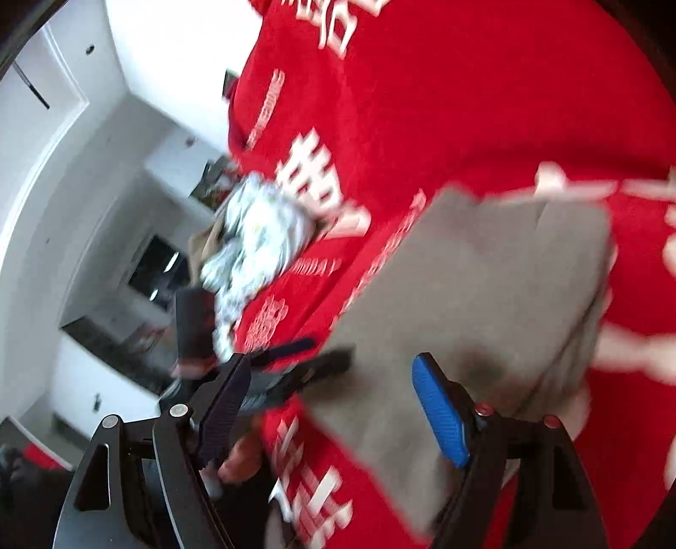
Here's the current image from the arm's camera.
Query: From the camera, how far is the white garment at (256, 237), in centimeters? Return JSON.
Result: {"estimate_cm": 81.6}
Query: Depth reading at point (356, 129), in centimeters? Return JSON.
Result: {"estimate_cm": 40.5}
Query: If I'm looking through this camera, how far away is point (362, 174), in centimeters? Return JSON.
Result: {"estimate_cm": 47.5}
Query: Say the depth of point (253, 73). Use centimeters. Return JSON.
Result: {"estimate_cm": 48.5}
